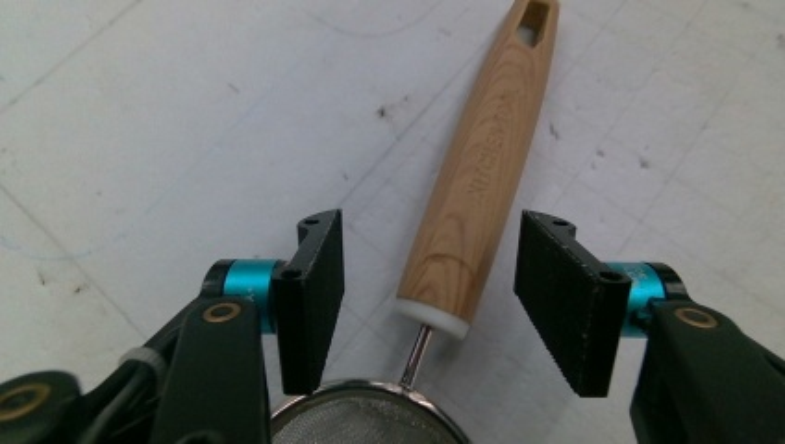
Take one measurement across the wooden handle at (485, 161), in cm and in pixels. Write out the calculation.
True size ≈ 2.2 cm
Endpoints: (448, 149), (520, 173)
Size in the image = √((520 − 448)² + (173 − 149)²) = 76 px
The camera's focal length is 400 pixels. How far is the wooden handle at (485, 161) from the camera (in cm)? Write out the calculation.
Distance = focal length × true size / size in the image = 400 × 2.2 / 76 = 11.6 cm
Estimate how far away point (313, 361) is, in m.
0.072
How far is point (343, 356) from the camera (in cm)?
11.8
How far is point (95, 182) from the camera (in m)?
0.139
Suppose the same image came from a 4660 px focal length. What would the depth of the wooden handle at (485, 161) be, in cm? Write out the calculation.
Distance = focal length × true size / size in the image = 4660 × 2.2 / 76 = 134.9 cm
